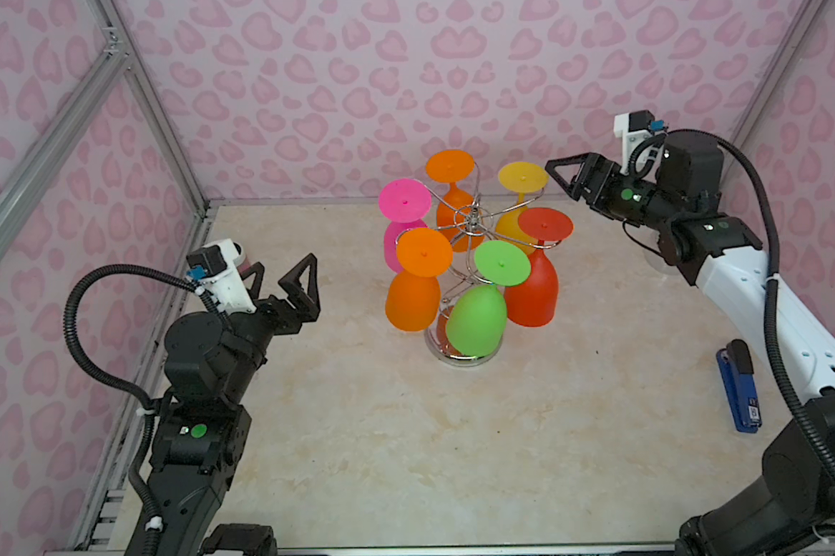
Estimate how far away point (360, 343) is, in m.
0.994
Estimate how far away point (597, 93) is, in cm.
105.9
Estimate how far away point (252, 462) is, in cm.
86.6
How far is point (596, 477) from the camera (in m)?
0.844
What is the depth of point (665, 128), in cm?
70.9
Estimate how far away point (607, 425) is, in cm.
90.4
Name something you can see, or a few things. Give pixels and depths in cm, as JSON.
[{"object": "magenta plastic wine glass", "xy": [404, 203], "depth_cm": 76.7}, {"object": "blue stapler", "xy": [733, 360], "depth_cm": 92.6}]
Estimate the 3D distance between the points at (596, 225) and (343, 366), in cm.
62.7
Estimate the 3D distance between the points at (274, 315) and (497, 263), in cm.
28.5
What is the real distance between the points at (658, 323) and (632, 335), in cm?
7.3
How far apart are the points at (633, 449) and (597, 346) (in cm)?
19.2
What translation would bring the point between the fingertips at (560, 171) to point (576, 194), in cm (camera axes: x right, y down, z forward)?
0.0, 4.1, -8.6
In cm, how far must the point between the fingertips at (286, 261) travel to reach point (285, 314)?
10.4
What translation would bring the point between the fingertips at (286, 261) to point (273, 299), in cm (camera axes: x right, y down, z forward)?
1.1, 4.2, -9.8
